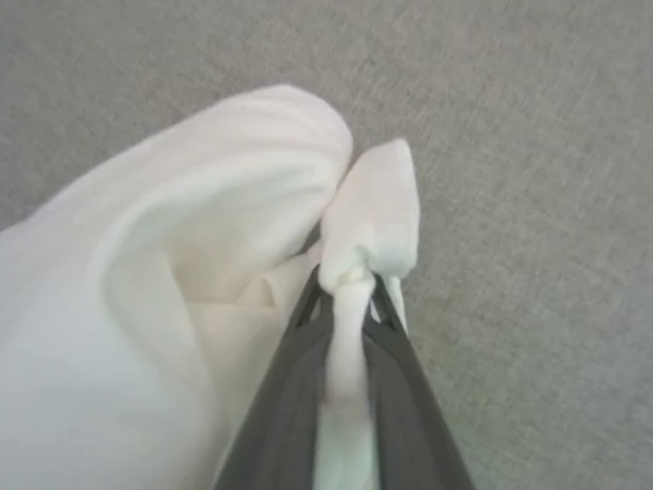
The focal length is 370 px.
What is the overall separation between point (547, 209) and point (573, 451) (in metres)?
0.076

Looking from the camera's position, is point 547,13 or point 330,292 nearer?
point 330,292

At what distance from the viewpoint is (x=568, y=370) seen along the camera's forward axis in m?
0.114

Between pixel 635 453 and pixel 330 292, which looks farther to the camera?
pixel 635 453

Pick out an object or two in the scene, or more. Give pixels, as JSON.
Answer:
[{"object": "white T-shirt", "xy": [98, 308]}]

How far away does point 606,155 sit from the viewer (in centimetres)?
12.0

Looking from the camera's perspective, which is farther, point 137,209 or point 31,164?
point 31,164

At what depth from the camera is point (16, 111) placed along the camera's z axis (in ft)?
0.425

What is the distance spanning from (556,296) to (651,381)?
0.040 meters

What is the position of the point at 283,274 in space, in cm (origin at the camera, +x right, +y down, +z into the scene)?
(-1.3, 0.9, 10.9)

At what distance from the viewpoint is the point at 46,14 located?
5.23 inches

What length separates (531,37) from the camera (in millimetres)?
125

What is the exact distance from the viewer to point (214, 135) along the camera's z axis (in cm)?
10.8

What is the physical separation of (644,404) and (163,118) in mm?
183

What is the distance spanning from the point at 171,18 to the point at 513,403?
0.575ft

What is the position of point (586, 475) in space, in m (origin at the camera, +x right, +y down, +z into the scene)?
(0.081, 0.072, 0.112)

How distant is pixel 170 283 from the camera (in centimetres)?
10.7

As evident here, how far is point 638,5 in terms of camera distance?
0.126 m
